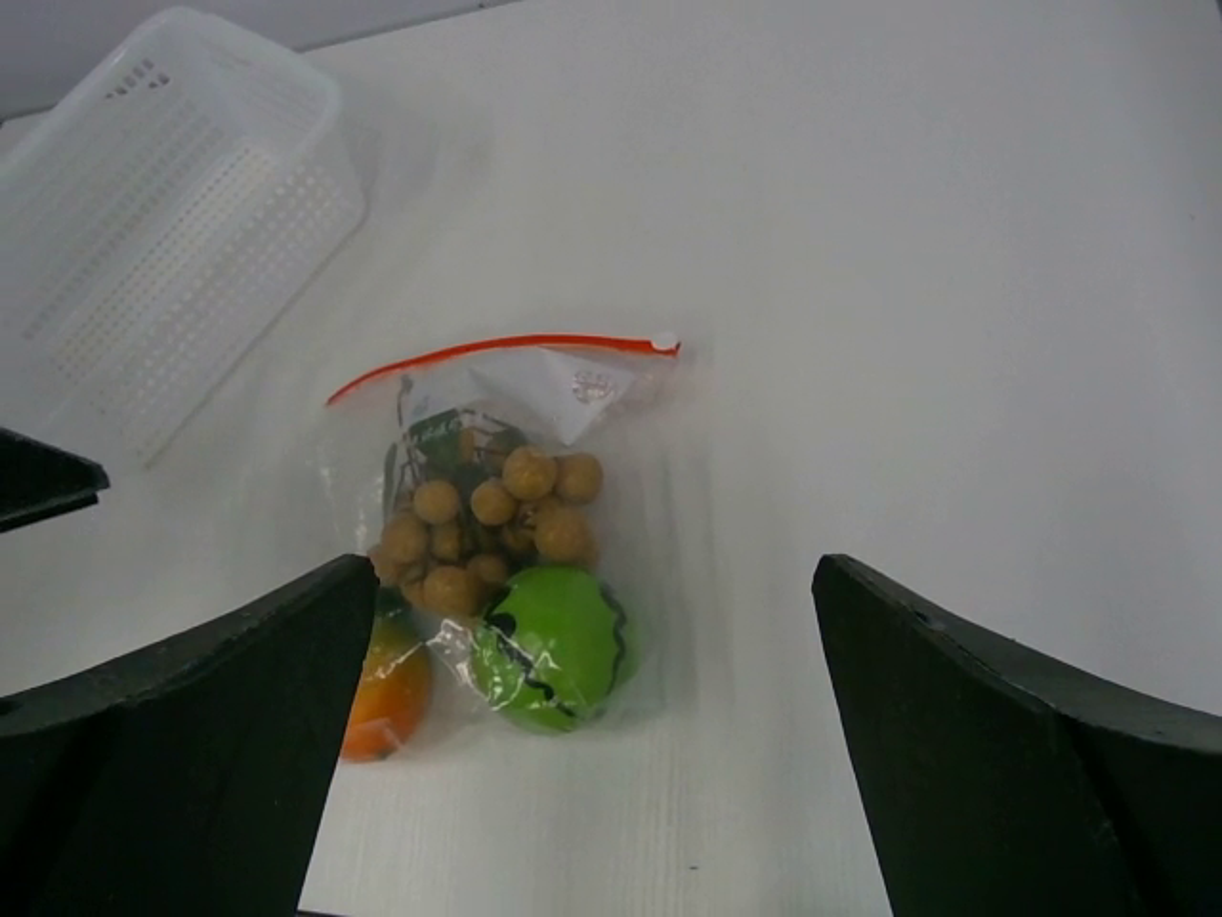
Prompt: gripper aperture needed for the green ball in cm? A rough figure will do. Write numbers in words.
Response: seven centimetres

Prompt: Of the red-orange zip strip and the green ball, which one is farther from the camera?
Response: the red-orange zip strip

